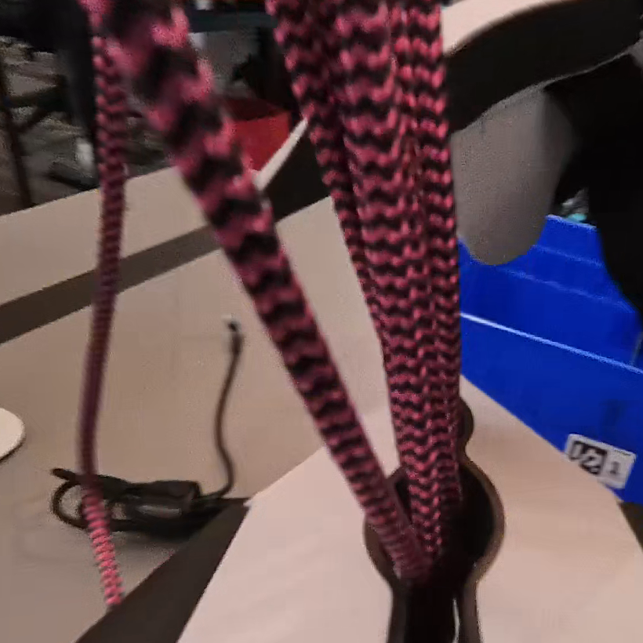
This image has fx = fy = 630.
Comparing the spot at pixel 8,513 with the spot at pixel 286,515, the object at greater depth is the spot at pixel 8,513.
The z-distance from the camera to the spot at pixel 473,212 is 16.2 cm.
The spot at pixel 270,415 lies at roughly 43.9 cm from the camera.
